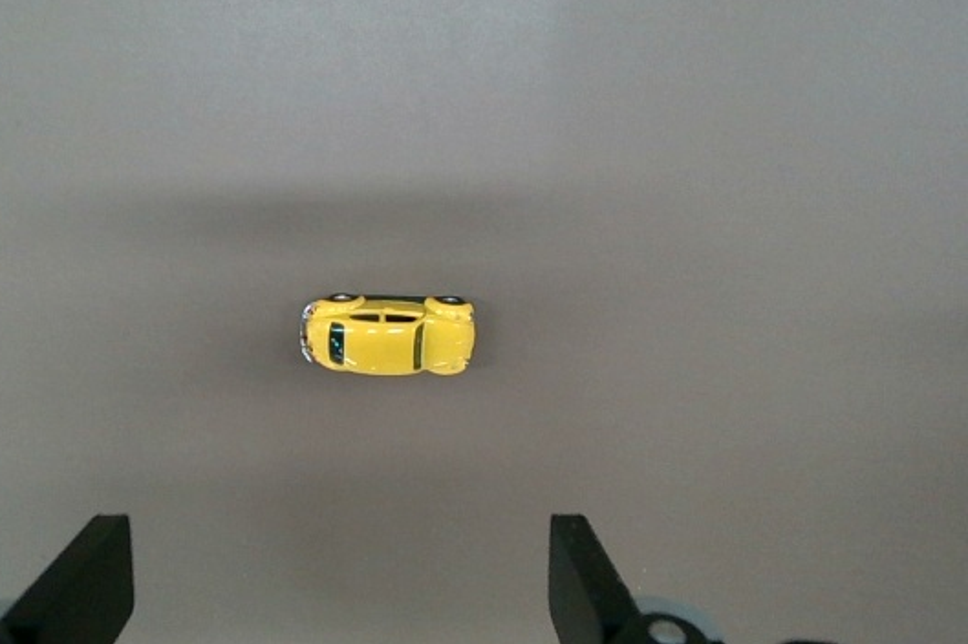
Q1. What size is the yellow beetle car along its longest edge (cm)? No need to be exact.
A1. 11 cm

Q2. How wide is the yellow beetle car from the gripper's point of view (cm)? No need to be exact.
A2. 5 cm

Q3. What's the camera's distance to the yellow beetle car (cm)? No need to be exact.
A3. 42 cm

